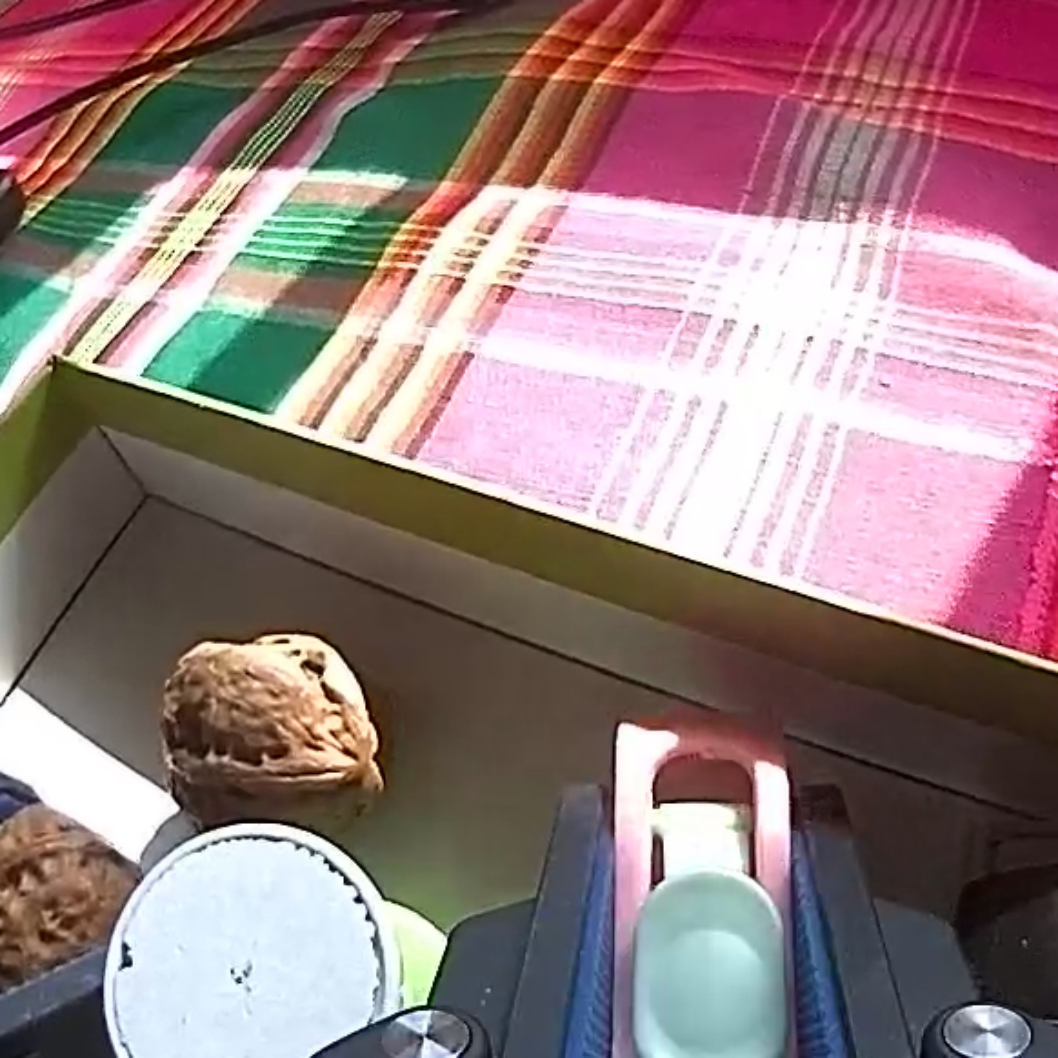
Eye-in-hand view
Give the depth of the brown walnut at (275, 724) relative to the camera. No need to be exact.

12 cm

